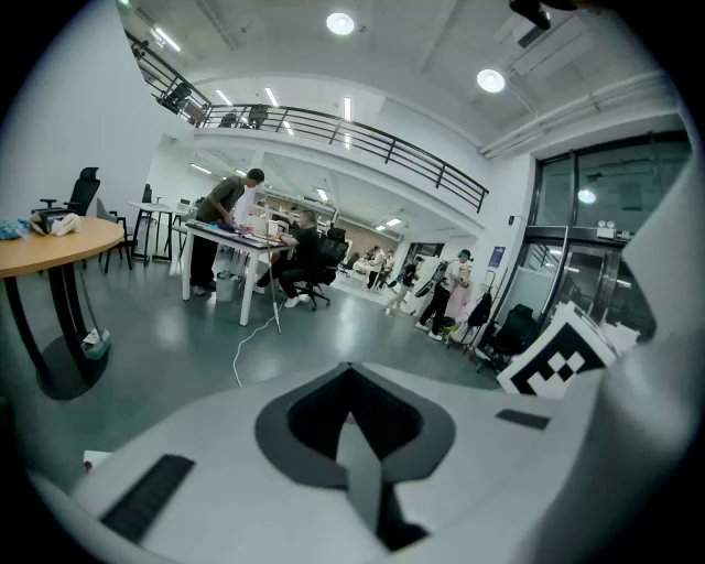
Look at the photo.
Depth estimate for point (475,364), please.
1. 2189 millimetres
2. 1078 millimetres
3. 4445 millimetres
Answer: 1. 2189 millimetres
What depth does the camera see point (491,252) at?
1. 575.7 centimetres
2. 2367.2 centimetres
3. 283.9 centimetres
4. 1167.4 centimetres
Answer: 3. 283.9 centimetres
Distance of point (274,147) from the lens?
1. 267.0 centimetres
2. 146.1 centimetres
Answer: 1. 267.0 centimetres
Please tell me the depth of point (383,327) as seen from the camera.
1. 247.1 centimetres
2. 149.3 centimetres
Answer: 1. 247.1 centimetres
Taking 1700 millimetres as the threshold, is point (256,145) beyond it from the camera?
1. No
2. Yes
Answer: 2. Yes
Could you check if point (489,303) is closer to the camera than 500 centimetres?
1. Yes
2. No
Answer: 1. Yes
